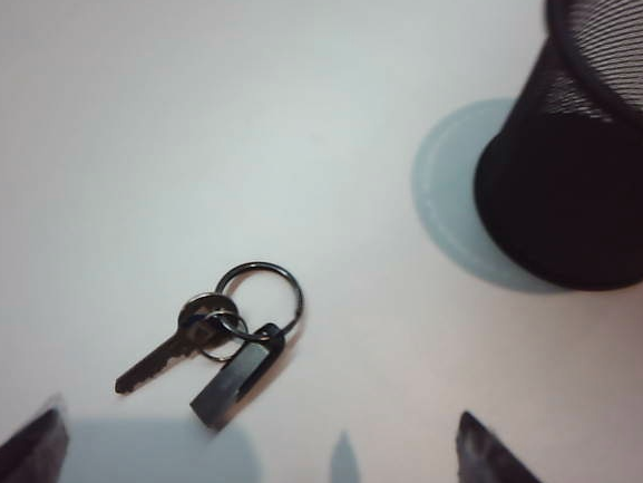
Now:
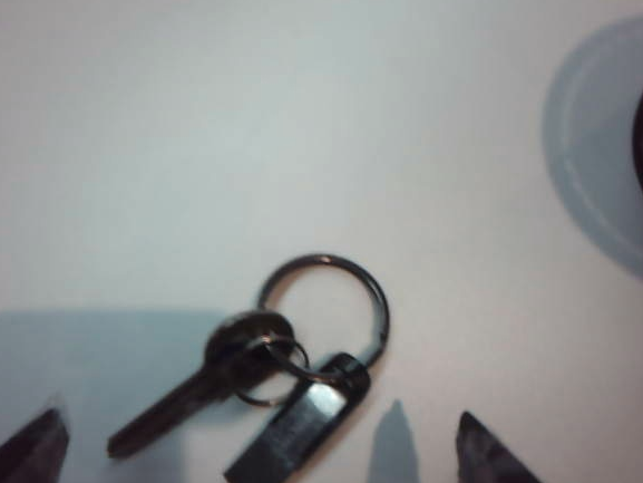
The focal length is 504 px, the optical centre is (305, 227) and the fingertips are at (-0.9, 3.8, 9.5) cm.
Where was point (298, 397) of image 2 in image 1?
[239, 352]
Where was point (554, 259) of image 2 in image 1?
[418, 266]
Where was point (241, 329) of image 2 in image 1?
[202, 305]
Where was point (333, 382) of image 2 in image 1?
[261, 340]
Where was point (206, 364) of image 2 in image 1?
[179, 328]
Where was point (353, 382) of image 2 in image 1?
[274, 340]
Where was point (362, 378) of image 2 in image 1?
[280, 338]
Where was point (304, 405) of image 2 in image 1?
[243, 357]
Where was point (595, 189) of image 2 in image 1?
[447, 218]
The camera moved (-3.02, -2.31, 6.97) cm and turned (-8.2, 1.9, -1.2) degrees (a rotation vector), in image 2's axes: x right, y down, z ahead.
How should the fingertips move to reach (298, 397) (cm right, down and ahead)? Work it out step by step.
Same point in image 1: (239, 352)
Lens distortion: small
Without the rotation = (239, 352) rotated by (8.2, -1.9, 1.2) degrees = (222, 276)
Parallax in y = 276 − 397 = -121 px
Pixels from centre = 276 − 227 = 49 px
Depth = (focal length × move down − pixels from centre × move ahead) / parallax = (504 × (-2.31) − 49 × 6.97) / (-121) = (-1164.24 − 341.53) / (-121) = -1505.77 / (-121) = 12.4 cm
Right of the camera = (x − centre x) × depth / focal length = (298 − 305) × 12.4 / 504 = -0.2 cm
Down from the camera = (y − centre y) × depth / focal length = (397 − 227) × 12.4 / 504 = 4.2 cm
Offset = (right, down, depth) − fingertips = (-0.2, 4.2, 12.4) − (-0.9, 3.8, 9.5) = (0.7, 0.4, 2.9) cm
Between the fingers? no
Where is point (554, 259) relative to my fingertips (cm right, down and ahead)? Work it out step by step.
Same point in image 1: (418, 266)
Lens distortion: small
Without the rotation = (418, 266) rotated by (8.2, -1.9, 1.2) degrees = (400, 196)
Parallax in x = 400 − 554 = -154 px
Pixels from centre = 400 − 305 = 95 px
Depth = (focal length × move right − pixels from centre × move ahead) / parallax = (504 × (-3.02) − 95 × 6.97) / (-154) = (-1522.08 − 662.15) / (-154) = -2184.23 / (-154) = 14.2 cm
Right of the camera = (x − centre x) × depth / focal length = (554 − 305) × 14.2 / 504 = 7.0 cm
Down from the camera = (y − centre y) × depth / focal length = (259 − 227) × 14.2 / 504 = 0.9 cm
Offset = (right, down, depth) − fingertips = (7.0, 0.9, 14.2) − (-0.9, 3.8, 9.5) = (7.9, -2.9, 4.7) cm
Between the fingers? no
